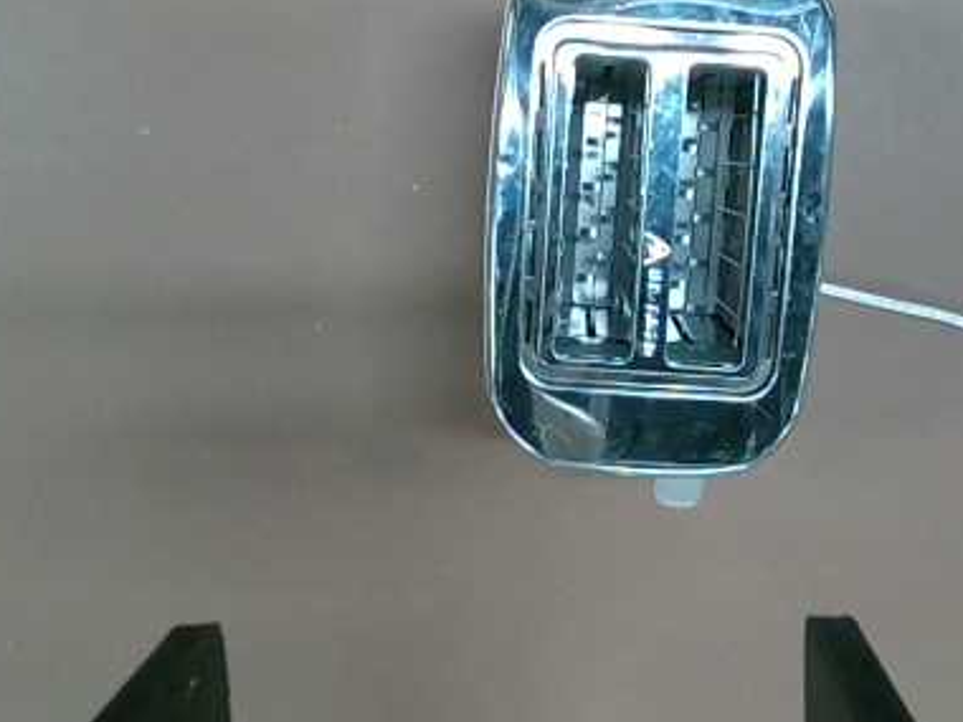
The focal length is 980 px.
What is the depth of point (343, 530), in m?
0.653
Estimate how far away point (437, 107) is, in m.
0.617
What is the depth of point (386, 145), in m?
0.620
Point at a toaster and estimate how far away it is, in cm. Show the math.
Location: (657, 198)
Edges: (486, 201), (822, 230)
Apparent size = √((822 − 486)² + (230 − 201)²) = 337 px
True size ≈ 15.4 cm
Distance from the camera = focal length × true size ÷ apparent size = 980 × 15.4 ÷ 337 = 44.8 cm
